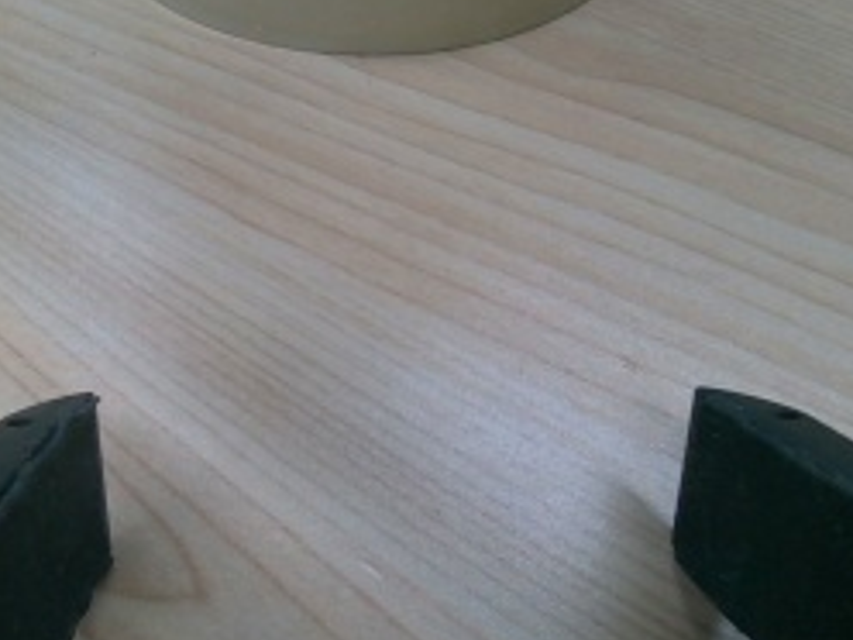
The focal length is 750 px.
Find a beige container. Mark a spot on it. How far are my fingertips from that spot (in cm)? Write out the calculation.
Where the fingertips would meet: pixel (386, 435), depth ≈ 11.2 cm
Beige container: pixel (362, 8), depth ≈ 14.1 cm
Forward = object depth − fingertip depth = 14.1 − 11.2 = 2.9 cm
Right of the fingertips ≈ -0.2 cm
Down from the fingertips ≈ -7.9 cm
Total distance = √(forward² + right² + down²) = √(2.9² + (-0.2)² + (-7.9)²) = 8.4 cm
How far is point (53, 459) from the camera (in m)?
0.07
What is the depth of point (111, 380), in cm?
11.4
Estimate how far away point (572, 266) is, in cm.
12.4
